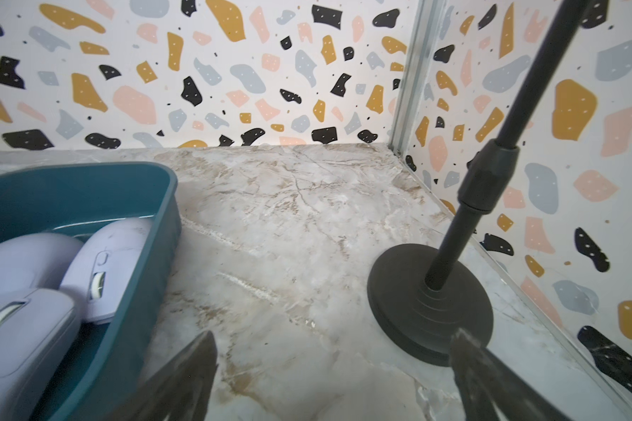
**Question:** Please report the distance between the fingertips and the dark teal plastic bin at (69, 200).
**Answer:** 31.6 centimetres

